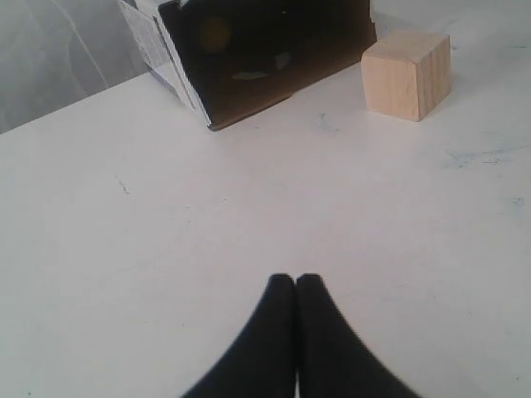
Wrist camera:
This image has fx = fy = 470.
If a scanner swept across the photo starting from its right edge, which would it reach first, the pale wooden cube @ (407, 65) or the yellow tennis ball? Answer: the pale wooden cube
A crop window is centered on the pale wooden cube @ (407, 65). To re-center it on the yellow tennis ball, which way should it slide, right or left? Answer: left
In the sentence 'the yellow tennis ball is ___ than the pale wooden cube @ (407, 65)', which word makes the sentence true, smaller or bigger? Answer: smaller
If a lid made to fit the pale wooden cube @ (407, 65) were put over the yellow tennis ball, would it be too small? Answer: no
